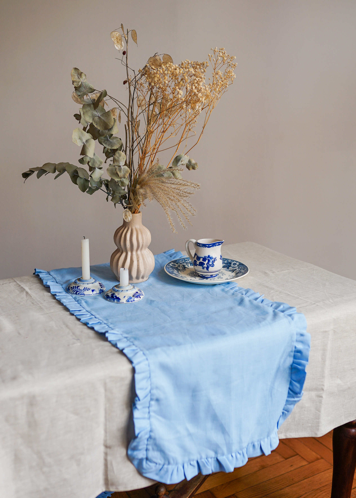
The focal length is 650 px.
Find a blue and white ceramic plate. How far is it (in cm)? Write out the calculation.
Location: (193, 277)
Edges: (164, 270), (248, 272)
Apparent span = √((248 - 164)² + (272 - 270)²) = 84 px
Physical span ≈ 25.1 cm
Depth = focal length · physical span / apparent span = 650 · 25.1 / 84 = 194.2 cm
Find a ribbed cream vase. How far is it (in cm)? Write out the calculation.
Location: (133, 250)
Edges: (132, 214), (134, 283)
Apparent span = √((134 - 132)² + (283 - 214)²) = 69 px
Physical span ≈ 19.7 cm
Depth = focal length · physical span / apparent span = 650 · 19.7 / 69 = 185.6 cm
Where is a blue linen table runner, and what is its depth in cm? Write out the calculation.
Location: (198, 367)
Edges: (37, 269), (278, 438)
Apparent span = √((278 - 37)² + (438 - 269)²) = 294 px
Physical span ≈ 70.3 cm
Depth = focal length · physical span / apparent span = 650 · 70.3 / 294 = 155.4 cm
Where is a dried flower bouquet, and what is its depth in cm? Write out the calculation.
Location: (157, 133)
Edges: (91, 194), (215, 47)
Apparent span = √((215 - 91)² + (194 - 47)²) = 192 px
Physical span ≈ 52.9 cm
Depth = focal length · physical span / apparent span = 650 · 52.9 / 192 = 179.1 cm
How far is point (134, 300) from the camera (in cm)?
172.6
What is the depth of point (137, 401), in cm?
142.2
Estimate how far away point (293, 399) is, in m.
1.628
